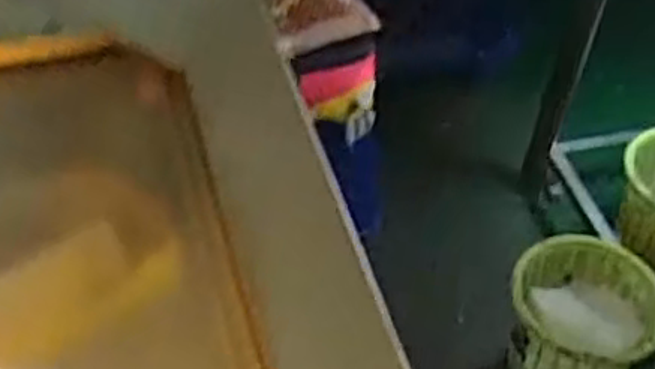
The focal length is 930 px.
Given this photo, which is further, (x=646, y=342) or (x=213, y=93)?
(x=646, y=342)

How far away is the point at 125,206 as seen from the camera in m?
0.78

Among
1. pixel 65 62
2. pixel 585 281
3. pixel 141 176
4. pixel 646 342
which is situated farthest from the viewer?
pixel 585 281

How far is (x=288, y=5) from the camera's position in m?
1.53

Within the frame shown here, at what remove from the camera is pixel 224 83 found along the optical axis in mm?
709

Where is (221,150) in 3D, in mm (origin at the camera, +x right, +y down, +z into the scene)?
(-83, -26, 723)

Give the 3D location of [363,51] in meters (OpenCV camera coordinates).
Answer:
(0.062, -0.226, 1.579)

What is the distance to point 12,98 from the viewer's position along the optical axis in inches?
27.05

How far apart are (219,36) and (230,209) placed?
136 millimetres

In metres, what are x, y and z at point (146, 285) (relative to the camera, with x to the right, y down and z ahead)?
(-0.144, 0.080, 0.739)

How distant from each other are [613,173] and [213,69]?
125.7 cm

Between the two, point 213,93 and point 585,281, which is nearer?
point 213,93

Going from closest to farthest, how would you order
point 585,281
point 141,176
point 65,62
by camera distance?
point 65,62
point 141,176
point 585,281

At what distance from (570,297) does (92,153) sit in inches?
43.58

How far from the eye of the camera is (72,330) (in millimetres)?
728

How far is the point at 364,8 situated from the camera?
62.70 inches

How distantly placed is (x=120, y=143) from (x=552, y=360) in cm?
97.2

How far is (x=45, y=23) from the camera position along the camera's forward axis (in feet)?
2.29

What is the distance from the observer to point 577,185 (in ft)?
6.09

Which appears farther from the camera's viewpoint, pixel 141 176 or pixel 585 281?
pixel 585 281

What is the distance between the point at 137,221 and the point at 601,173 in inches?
48.47

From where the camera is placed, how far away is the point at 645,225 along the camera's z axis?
1.78 metres

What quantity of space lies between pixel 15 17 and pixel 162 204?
19.0cm
